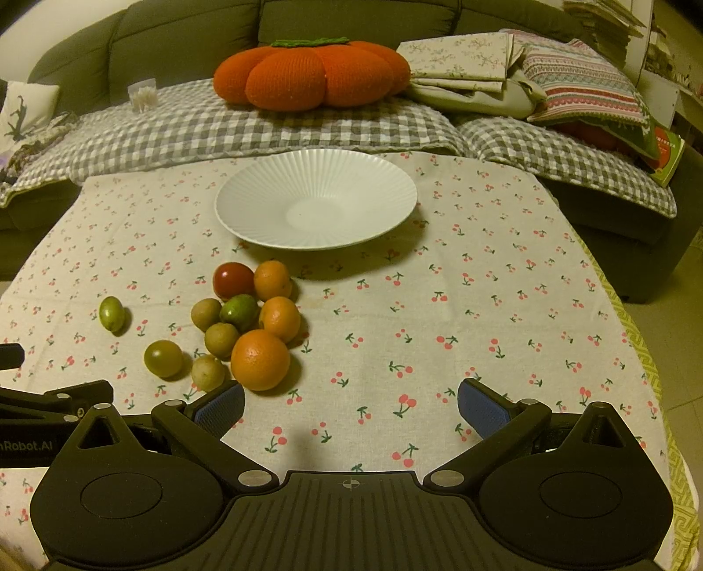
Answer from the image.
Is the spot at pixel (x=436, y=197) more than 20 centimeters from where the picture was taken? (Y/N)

Y

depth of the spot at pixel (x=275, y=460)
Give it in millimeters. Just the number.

185

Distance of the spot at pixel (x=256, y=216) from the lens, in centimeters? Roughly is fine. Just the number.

32

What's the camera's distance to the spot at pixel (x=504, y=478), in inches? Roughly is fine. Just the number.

2

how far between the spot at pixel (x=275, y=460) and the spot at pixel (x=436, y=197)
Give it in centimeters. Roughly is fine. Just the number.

35

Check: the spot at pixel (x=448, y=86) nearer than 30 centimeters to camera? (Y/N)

N

